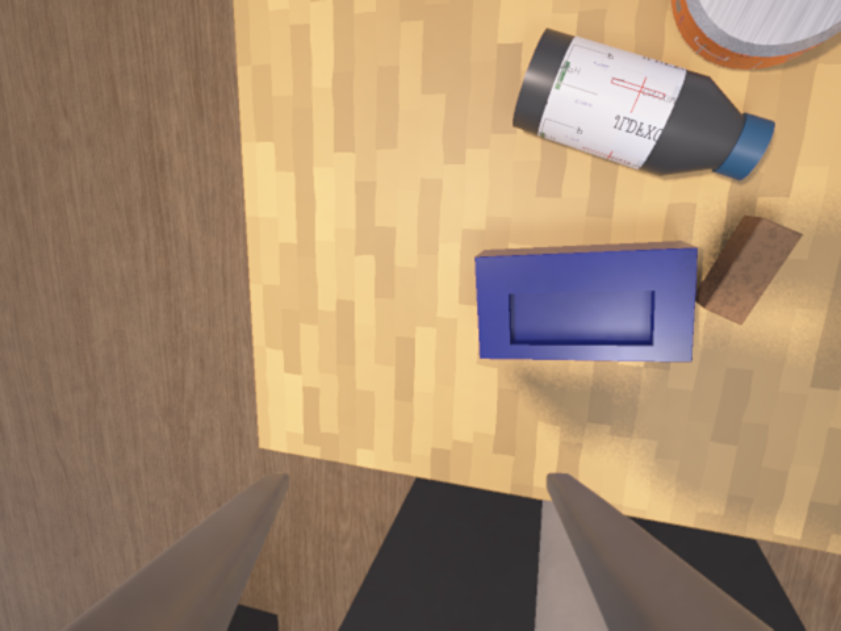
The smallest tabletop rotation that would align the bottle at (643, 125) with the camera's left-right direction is 19 degrees.
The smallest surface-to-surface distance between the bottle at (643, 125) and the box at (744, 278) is 2 cm.
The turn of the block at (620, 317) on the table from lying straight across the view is 4 degrees.
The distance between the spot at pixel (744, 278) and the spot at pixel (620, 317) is 6 cm.
